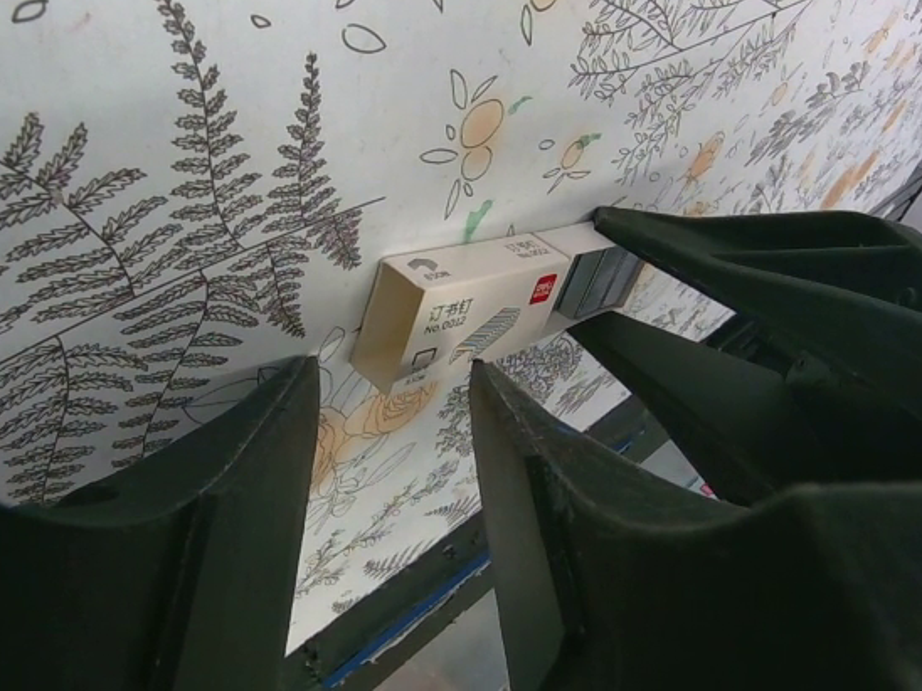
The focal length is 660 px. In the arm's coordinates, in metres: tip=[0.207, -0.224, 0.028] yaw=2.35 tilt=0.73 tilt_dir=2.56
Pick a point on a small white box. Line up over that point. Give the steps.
Small white box: at (438, 325)
Going straight down, the gripper lands at: (385, 366)
Offset right in the picture ≈ 0.013 m
Offset up in the picture ≈ 0.007 m
Picture right, in the arm's axes = (cos(yaw), sin(yaw)) = (cos(2.35), sin(2.35)) = (-0.703, 0.711)
Picture up, in the arm's axes = (-sin(yaw), cos(yaw)) = (-0.711, -0.703)
Move = offset right × picture right + offset up × picture up = 0.013 × (-0.703, 0.711) + 0.007 × (-0.711, -0.703) = (-0.014, 0.004) m
Target = tip + move = (0.207, -0.224) + (-0.014, 0.004) = (0.193, -0.220) m
Length of the move = √((-0.014)² + 0.004²) = 0.015 m
Lined up before the move (within 0.02 m)? 0.015 < 0.02, so yes
